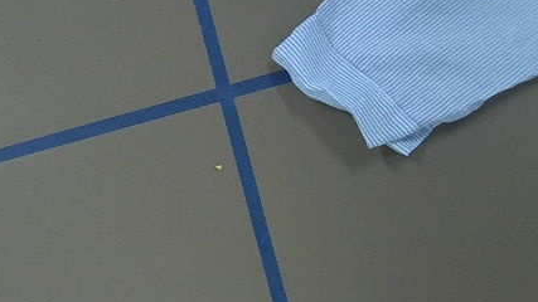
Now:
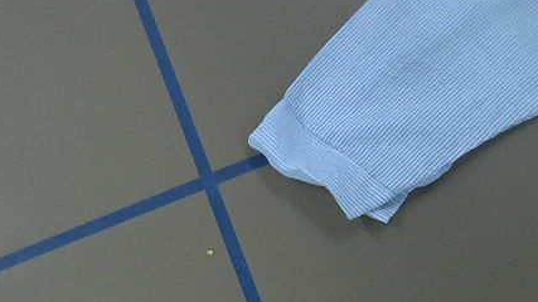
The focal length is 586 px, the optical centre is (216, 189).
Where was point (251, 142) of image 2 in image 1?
[275, 57]
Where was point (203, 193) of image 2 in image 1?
[218, 105]
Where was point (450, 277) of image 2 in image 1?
[464, 219]
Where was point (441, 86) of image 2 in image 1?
[483, 19]
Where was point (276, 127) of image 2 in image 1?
[304, 43]
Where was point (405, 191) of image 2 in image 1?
[430, 125]
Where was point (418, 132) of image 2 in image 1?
[453, 65]
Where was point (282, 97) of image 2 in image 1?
[314, 12]
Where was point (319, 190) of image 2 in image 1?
[341, 114]
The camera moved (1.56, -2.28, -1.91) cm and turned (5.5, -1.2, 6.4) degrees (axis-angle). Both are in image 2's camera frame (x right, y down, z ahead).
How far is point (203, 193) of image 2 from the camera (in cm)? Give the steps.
Match in image 1: (218, 105)
Lens distortion: small
Without the rotation = (218, 105) rotated by (-5.5, 1.2, -6.4) degrees = (224, 161)
Disparity in y = 161 - 193 = -32 px
Pixels from centre = 161 - 189 = -28 px
Depth = (focal length * move down - pixels from centre * move ahead) / disparity = (586 * (-2.28) - (-28) * (-1.91)) / (-32) = (-1336.08 - 53.48) / (-32) = -1389.56 / (-32) = 43.4 cm
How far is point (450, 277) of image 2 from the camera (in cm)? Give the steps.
Match in image 1: (464, 219)
Lens distortion: small
Without the rotation = (464, 219) rotated by (-5.5, 1.2, -6.4) degrees = (485, 247)
Disparity in x = 485 - 450 = 35 px
Pixels from centre = 485 - 216 = 269 px
Depth = (focal length * move right - pixels from centre * move ahead) / disparity = (586 * 1.56 - 269 * (-1.91)) / 35 = (914.16 - (-513.79)) / 35 = 1427.95 / 35 = 40.8 cm
